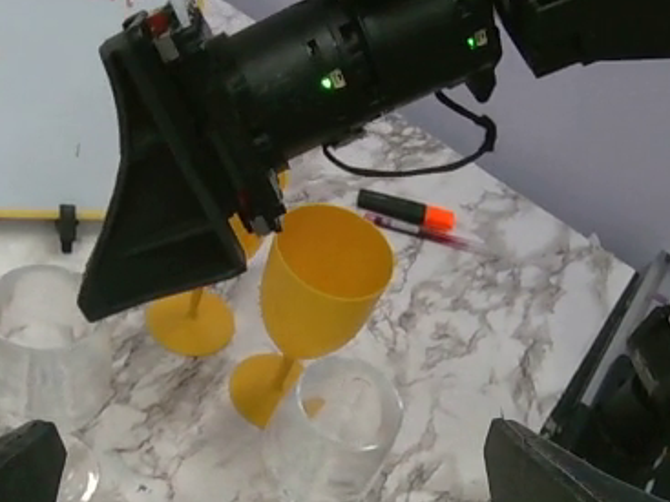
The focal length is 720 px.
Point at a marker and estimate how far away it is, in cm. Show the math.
Location: (431, 218)
Endpoints: (358, 198), (454, 224)
Apparent size = √((454 - 358)² + (224 - 198)²) = 99 px
Physical size ≈ 10.5 cm
Depth = focal length · physical size / apparent size = 720 · 10.5 / 99 = 76.4 cm
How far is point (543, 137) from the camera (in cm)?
84.9
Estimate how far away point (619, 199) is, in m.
0.838
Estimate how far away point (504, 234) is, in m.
0.801
